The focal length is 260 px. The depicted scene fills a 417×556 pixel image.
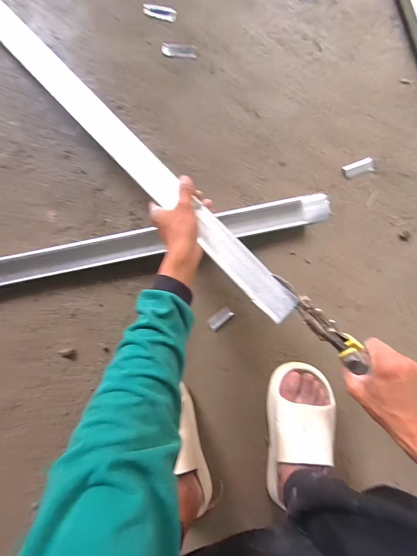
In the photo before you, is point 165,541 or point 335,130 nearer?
point 165,541

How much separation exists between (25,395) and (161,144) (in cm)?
52.1

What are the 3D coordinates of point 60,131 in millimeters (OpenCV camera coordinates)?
(-262, -260, 469)

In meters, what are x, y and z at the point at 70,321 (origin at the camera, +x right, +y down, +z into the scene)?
(-0.257, 0.081, 0.490)

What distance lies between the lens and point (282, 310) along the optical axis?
14.63 inches

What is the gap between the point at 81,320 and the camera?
1.611 feet

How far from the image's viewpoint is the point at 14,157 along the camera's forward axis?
462 millimetres

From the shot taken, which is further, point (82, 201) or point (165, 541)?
point (82, 201)

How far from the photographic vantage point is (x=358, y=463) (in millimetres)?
499

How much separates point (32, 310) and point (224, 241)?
37.5cm

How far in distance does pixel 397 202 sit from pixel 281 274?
0.811 ft

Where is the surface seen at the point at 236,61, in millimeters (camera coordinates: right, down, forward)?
(49, -385, 471)

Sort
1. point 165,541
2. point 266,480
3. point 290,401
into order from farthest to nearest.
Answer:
point 266,480
point 290,401
point 165,541

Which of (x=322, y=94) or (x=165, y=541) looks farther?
(x=322, y=94)

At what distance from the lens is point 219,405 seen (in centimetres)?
50.0

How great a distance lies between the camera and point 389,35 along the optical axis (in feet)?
1.527

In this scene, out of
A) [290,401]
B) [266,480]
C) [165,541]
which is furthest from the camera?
[266,480]

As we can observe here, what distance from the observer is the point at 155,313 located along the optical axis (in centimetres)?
30.8

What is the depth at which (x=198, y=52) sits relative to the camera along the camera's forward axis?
0.471 m

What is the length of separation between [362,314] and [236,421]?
0.309m

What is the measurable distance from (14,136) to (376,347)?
2.185 ft

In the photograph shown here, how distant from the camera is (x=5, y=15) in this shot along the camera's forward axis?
42.4cm

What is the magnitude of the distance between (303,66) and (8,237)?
0.620 metres
